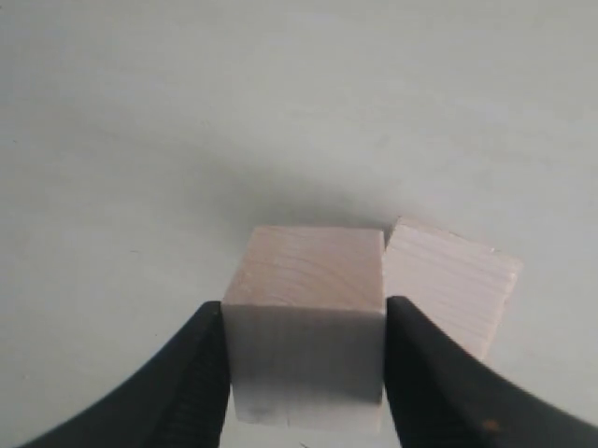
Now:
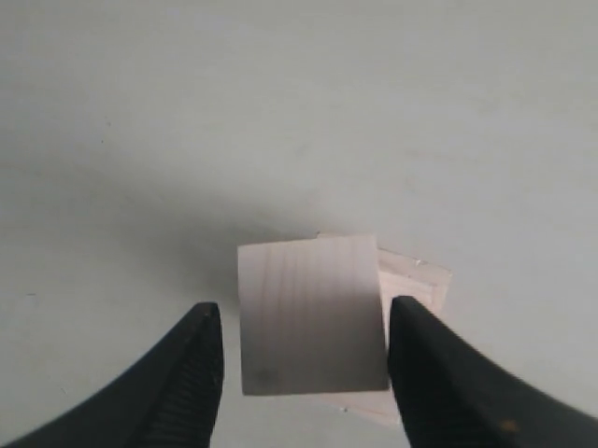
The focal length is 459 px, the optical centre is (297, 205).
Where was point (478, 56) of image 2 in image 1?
[565, 58]
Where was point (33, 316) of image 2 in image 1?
[135, 270]
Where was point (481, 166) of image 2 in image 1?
[559, 165]
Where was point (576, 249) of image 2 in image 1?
out of view
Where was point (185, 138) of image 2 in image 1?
[275, 122]
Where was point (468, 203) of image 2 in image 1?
[543, 199]
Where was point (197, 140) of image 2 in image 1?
[286, 125]
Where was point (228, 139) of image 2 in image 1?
[315, 125]
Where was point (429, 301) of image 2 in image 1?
[500, 286]
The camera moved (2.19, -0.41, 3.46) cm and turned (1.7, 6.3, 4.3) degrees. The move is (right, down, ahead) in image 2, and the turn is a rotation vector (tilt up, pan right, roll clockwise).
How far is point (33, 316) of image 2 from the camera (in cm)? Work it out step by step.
Same point in image 1: (135, 270)
Lens distortion: small
With the camera's turn undone = (135, 270) rotated by (-1.7, -6.3, -4.3) degrees = (81, 302)
Disparity in x = 81 − 33 = 48 px
Pixels from centre = 81 − 297 = -216 px
Depth = (focal length × move right − pixels from centre × move ahead) / disparity = (459 × 2.19 − (-216) × 3.46) / 48 = (1005.21 − (-747.36)) / 48 = 1752.57 / 48 = 36.5 cm
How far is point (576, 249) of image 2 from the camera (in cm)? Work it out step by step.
Same point in image 1: out of view, so can't triangulate
Estimated depth ≈ 32.2 cm
